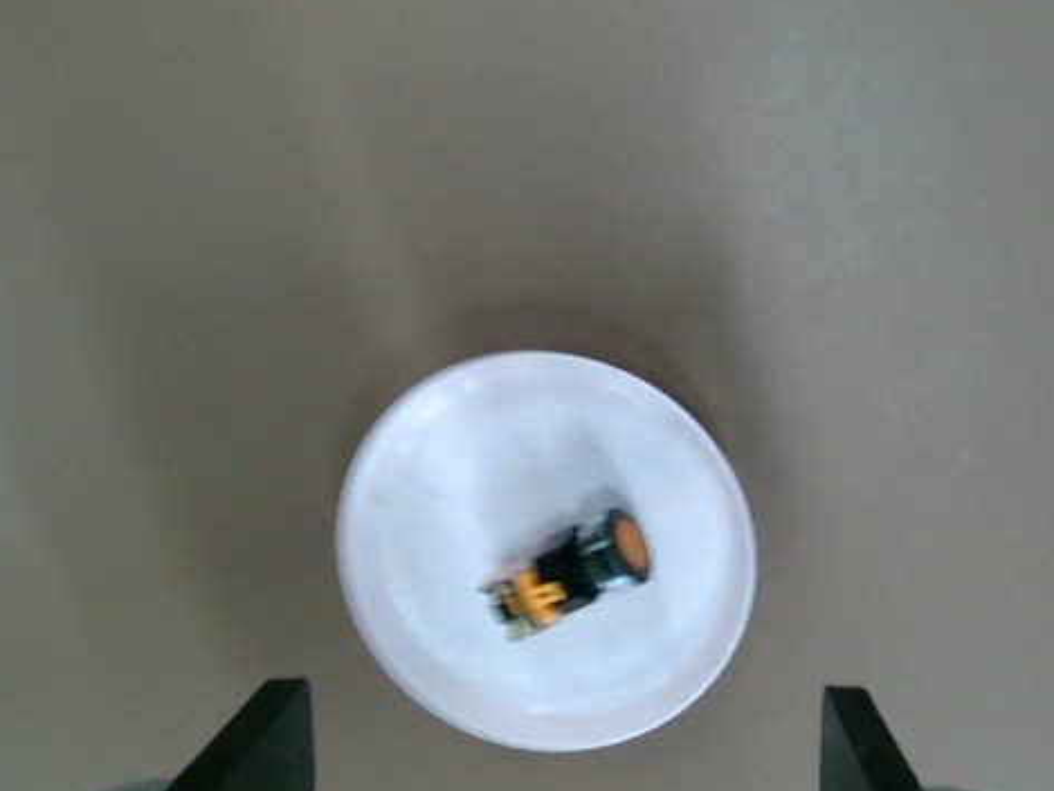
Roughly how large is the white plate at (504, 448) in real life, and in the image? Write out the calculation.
True span ≈ 18.8 cm
Edges: (338, 551), (753, 551)
Span in the image = 753 − 338 = 415 px
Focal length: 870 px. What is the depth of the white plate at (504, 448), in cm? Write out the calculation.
Distance = focal length × true span ÷ span in the image = 870 × 18.8 ÷ 415 = 39.4 cm
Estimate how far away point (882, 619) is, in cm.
39.2
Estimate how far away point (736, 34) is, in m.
0.355
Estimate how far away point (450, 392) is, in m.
0.385
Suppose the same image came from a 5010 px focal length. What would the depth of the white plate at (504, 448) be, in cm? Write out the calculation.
Distance = focal length × true span ÷ span in the image = 5010 × 18.8 ÷ 415 = 227.0 cm
